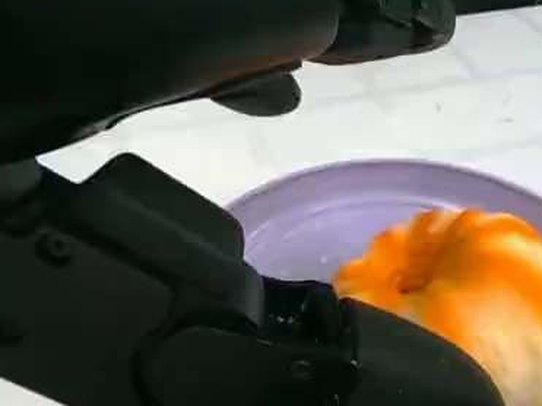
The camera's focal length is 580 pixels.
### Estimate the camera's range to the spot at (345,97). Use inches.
It's roughly 16.3 inches from the lens.

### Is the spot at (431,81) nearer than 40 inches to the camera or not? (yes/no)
Yes

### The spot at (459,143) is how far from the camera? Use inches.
Approximately 14.1 inches.

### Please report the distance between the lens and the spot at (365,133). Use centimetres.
37.6 centimetres.

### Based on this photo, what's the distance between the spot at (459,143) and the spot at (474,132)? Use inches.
approx 0.7 inches

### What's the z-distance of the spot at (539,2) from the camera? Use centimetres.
The spot at (539,2) sits about 52.4 centimetres away.

